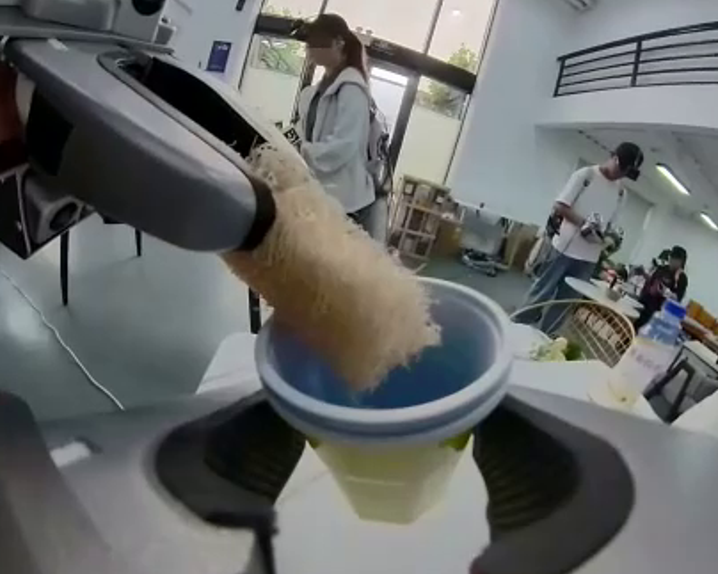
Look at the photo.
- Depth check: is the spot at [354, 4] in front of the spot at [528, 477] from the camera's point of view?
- No
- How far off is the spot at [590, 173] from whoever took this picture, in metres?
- Roughly 1.24 m from the viewpoint.
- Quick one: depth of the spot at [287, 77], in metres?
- The camera is 3.24 m from the spot at [287, 77].
